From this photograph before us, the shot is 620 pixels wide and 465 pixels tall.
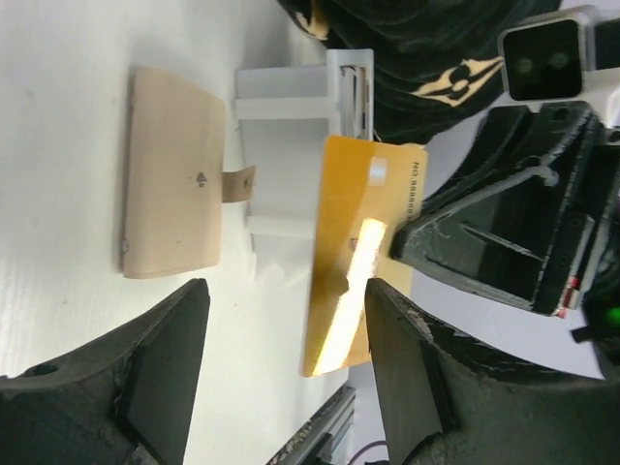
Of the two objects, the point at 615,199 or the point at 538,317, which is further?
the point at 538,317

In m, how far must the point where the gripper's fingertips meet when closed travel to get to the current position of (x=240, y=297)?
0.199

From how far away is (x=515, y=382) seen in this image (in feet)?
0.197

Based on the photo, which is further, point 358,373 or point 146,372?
point 358,373

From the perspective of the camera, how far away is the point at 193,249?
23.7cm

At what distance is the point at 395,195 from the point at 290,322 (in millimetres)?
320

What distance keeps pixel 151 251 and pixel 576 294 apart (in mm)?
203

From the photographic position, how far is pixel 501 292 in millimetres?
189

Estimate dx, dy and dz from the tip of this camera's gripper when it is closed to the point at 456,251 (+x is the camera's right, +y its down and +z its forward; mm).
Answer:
(71, -11, 31)

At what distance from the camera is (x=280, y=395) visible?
1.460 ft

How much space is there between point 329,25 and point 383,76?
92 mm

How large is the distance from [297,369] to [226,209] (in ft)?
0.873

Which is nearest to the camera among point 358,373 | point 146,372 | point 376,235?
point 146,372

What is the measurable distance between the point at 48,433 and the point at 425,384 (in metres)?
0.066

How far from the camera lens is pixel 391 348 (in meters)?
0.110

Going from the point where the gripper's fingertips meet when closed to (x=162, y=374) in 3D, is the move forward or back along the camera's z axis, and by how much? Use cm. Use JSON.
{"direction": "back", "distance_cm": 5.7}

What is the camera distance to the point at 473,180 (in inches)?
7.56

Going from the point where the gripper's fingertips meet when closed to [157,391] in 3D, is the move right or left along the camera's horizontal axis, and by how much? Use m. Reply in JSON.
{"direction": "left", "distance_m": 0.025}

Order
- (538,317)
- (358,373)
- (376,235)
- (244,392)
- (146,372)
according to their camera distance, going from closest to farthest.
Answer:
(146,372), (376,235), (244,392), (538,317), (358,373)

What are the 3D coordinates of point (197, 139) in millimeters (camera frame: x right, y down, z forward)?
(-64, -52, 234)

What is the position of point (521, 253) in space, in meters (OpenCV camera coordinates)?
(0.099, 0.010, 0.201)

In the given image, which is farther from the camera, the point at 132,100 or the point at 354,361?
the point at 132,100

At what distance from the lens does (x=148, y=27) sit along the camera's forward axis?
0.213m

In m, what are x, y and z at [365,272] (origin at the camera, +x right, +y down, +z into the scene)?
(0.021, 0.015, 0.158)

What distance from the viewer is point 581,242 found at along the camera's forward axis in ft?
0.635

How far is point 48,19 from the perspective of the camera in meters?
0.159

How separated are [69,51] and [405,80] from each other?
14.92 inches
